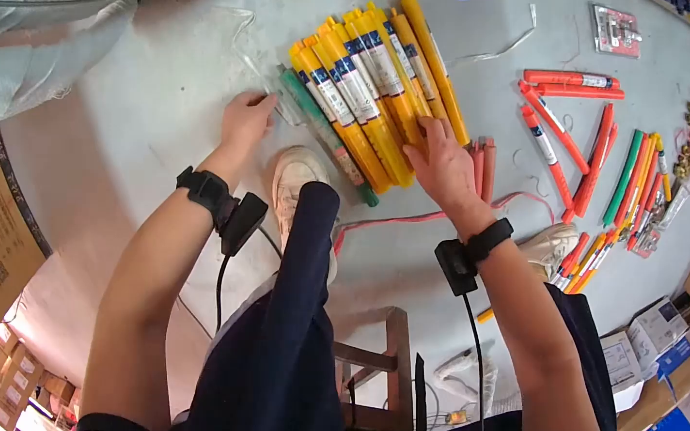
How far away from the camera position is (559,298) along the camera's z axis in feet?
1.345

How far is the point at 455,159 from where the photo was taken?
322 mm

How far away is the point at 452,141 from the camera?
0.324 metres

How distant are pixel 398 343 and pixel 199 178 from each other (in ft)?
1.558

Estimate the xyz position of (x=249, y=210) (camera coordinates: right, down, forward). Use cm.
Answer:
(-10.2, -0.6, 30.7)

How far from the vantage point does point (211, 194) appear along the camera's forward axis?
0.269 metres

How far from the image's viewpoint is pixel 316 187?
0.323 meters

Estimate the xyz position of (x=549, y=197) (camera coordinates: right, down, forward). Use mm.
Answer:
(394, -41, 479)

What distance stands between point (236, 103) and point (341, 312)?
476 millimetres

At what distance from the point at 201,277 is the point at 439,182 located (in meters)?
0.468

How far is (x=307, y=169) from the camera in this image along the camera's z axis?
0.418m

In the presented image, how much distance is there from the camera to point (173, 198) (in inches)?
9.84

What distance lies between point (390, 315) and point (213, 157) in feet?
1.565

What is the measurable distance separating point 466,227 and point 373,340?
413 millimetres

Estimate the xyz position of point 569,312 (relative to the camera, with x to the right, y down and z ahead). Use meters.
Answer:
(0.380, 0.160, 0.379)

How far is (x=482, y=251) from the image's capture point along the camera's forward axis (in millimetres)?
301

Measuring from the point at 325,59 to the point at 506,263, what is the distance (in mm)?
320

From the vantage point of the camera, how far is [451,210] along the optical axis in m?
0.320
